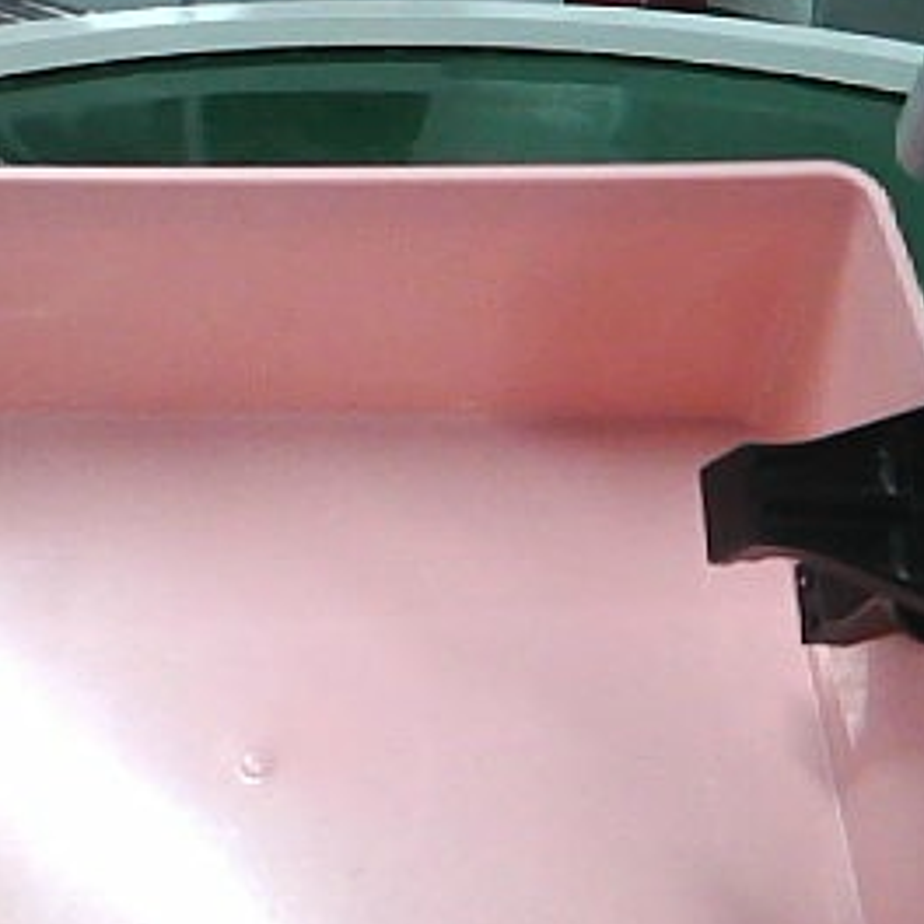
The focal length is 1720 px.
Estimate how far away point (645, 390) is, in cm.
50.6
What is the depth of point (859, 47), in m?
1.66
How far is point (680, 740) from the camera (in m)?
0.45
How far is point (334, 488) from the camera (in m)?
0.50
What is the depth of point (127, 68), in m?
1.73
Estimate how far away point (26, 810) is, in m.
0.43
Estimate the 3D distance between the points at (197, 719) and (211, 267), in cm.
11.9
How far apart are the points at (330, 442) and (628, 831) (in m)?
0.14
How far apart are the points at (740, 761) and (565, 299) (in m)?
0.13
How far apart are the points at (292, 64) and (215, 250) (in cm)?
132.9
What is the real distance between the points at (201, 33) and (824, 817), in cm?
141.9
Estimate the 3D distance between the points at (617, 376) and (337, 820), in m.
0.15
